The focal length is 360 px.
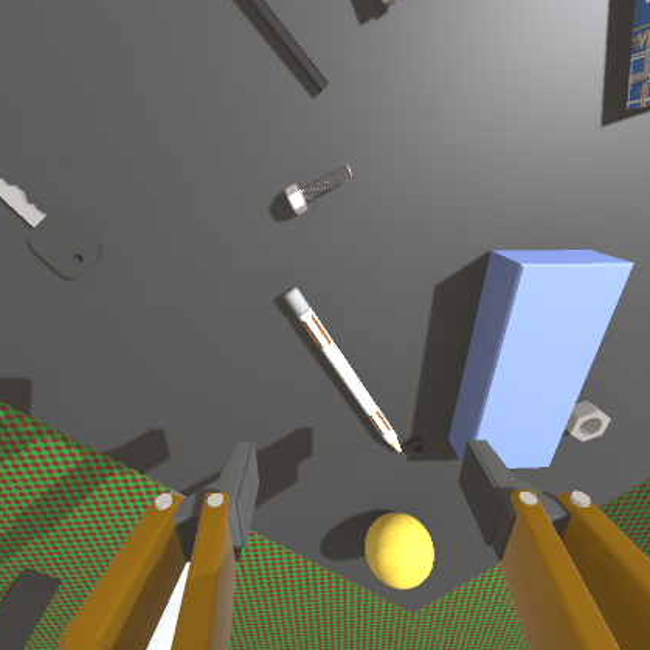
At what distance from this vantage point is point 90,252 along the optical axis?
6.04 inches

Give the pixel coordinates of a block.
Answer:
(534, 349)

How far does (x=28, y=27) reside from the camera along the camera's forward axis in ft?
0.42

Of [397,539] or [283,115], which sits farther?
[397,539]

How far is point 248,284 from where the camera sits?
6.57 inches

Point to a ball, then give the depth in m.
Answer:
(399, 551), 0.199 m

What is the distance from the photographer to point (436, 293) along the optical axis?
175 millimetres

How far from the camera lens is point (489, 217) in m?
0.16

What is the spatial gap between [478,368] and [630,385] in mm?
103

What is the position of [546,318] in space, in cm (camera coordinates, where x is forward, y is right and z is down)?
(15.4, 9.3, -0.1)

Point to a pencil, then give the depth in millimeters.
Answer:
(340, 365), 179 millimeters

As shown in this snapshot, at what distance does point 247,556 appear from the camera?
1658 millimetres

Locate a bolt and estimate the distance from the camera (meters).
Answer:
(315, 188), 0.147 meters

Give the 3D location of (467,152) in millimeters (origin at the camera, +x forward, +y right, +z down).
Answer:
(152, 57, -67)

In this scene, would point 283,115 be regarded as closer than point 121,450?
Yes

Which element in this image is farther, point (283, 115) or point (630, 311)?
point (630, 311)

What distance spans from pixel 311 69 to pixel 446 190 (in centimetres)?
6.9

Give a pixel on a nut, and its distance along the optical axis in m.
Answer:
(588, 427), 0.207 m

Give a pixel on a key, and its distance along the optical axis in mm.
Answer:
[55, 233], 150 mm

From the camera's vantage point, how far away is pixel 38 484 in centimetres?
140.0

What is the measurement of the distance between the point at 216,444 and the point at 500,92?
211mm

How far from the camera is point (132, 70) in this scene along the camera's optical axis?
0.441ft

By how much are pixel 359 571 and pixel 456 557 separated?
0.246ft
